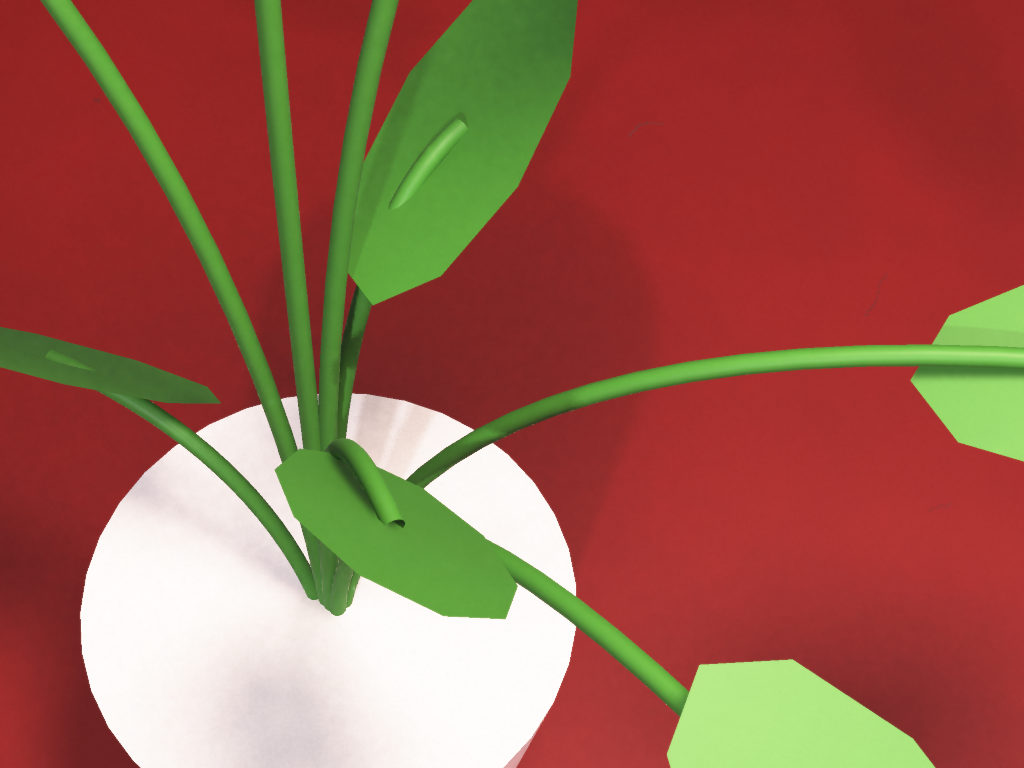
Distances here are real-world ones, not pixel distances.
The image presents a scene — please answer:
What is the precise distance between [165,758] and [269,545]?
5.8 cm

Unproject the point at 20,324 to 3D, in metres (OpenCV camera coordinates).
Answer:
(-0.160, -0.019, 0.614)

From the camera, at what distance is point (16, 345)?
1.359ft

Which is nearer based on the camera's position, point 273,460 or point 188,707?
point 188,707

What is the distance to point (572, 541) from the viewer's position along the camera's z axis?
57.4cm

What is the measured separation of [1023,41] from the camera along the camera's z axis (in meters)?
0.694

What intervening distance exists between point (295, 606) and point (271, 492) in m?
0.032

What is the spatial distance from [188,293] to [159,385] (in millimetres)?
219

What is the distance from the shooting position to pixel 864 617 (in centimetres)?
56.3

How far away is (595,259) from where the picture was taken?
2.080 ft

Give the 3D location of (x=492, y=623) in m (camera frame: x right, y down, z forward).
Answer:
(-0.005, 0.056, 0.442)

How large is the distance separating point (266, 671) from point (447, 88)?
148 mm

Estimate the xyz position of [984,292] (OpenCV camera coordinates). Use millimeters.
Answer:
(158, -31, 630)

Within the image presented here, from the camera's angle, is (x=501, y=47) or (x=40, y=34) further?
(x=40, y=34)

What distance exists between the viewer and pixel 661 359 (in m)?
0.612

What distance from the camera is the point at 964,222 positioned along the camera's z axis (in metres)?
0.647

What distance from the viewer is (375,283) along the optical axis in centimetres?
34.6

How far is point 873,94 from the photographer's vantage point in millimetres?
678

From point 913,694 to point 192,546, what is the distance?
22.3cm

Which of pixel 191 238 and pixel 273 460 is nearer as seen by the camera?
pixel 191 238

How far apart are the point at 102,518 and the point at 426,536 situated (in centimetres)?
27.9

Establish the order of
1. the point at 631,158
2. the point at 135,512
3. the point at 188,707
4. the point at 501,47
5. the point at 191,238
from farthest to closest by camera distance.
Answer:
the point at 631,158 → the point at 135,512 → the point at 188,707 → the point at 501,47 → the point at 191,238

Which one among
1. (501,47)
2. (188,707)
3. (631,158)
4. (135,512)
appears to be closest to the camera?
(501,47)
